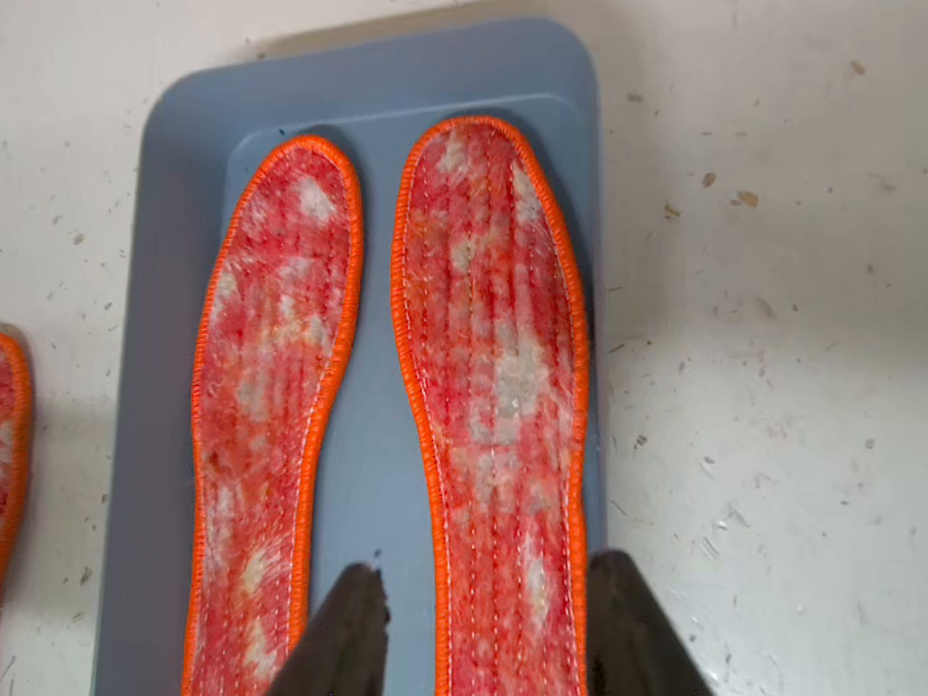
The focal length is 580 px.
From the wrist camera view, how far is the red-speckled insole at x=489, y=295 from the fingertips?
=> about 12.6 cm
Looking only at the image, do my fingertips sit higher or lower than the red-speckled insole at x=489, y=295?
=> lower
